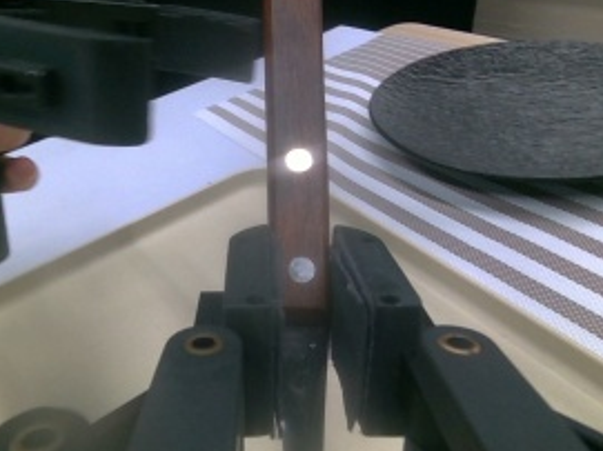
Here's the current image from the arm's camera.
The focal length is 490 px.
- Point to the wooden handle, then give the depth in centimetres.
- (294, 138), 9.5 centimetres
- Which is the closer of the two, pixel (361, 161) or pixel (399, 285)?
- Pixel (399, 285).
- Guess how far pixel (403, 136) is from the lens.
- 32.9 centimetres.
